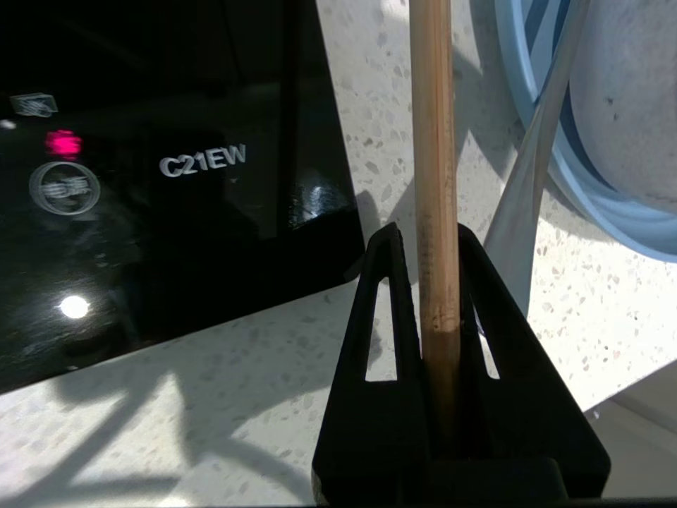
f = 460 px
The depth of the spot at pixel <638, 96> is 12.1 centimeters.
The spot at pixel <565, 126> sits 15.0 centimeters from the camera.
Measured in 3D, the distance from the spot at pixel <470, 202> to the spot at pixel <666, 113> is 6.1 centimeters.
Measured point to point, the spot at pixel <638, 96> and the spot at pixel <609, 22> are 2.2 centimeters apart.
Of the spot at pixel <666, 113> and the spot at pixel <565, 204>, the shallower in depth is the spot at pixel <666, 113>.
